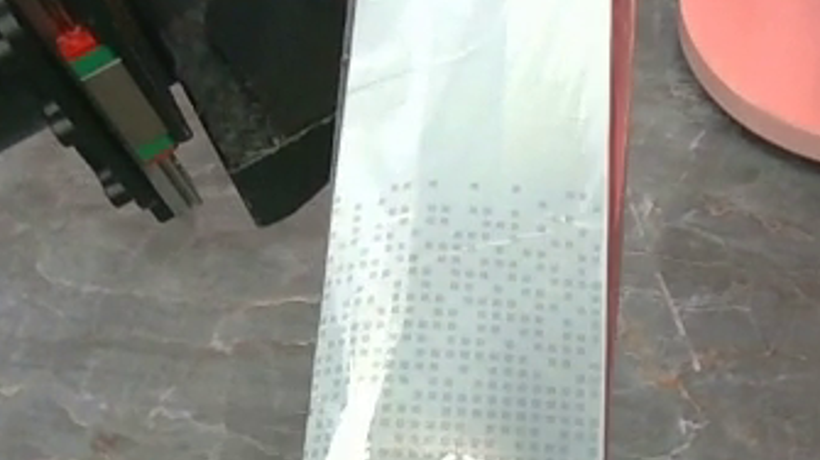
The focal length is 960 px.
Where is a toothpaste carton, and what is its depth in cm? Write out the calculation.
Position in the image: (463, 360)
Edges: (333, 196), (607, 204)
Apparent size = sqrt((607 - 333)^2 + (204 - 196)^2) = 274 px
Physical size: about 3.6 cm
Depth = focal length * physical size / apparent size = 960 * 3.6 / 274 = 12.6 cm
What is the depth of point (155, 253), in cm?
42.9
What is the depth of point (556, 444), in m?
0.12
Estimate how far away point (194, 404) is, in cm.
38.9
